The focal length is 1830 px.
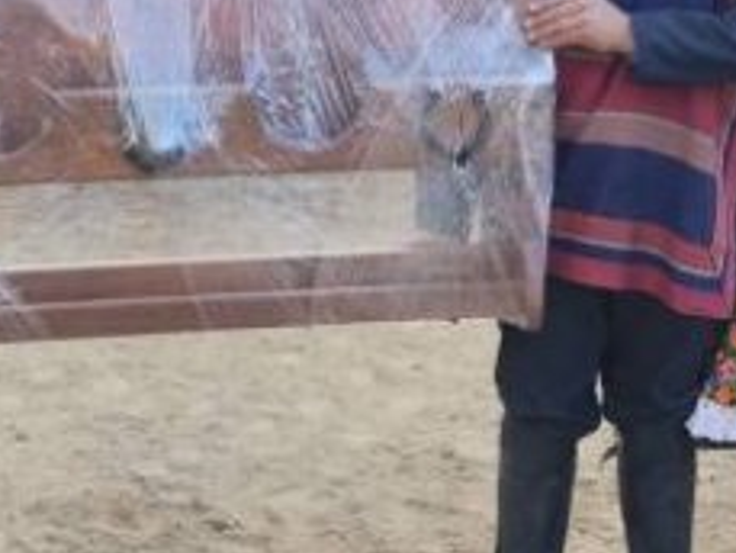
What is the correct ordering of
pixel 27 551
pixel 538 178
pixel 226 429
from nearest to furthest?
pixel 538 178 < pixel 27 551 < pixel 226 429

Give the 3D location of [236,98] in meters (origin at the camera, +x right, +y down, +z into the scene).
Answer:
(-0.17, -0.24, 2.41)

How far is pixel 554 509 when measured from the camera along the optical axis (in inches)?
115

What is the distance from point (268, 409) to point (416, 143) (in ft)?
7.59

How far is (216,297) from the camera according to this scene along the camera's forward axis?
7.98 ft

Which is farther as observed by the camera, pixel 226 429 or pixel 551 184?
pixel 226 429

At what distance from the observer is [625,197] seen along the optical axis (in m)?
2.62

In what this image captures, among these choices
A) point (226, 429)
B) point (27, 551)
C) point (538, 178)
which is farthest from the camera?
point (226, 429)

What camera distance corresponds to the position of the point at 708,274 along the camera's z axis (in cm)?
262

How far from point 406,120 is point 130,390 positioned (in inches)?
100

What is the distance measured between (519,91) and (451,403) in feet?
7.81

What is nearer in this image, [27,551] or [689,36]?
[689,36]

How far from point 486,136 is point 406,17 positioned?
20 centimetres

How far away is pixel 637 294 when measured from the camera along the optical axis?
2728 mm

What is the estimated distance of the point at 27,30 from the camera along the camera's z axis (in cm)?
233

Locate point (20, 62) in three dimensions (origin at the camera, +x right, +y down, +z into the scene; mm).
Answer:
(-445, -274, 2339)

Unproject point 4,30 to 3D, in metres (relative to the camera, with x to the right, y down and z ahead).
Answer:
(-0.46, -0.31, 2.33)

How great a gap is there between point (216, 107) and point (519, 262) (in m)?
0.47

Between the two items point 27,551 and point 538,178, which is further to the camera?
point 27,551

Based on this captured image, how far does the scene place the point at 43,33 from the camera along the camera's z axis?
2.34 meters

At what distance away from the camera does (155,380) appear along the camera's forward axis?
16.2 feet

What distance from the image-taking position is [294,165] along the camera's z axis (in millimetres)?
2445

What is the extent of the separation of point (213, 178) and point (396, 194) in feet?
0.83
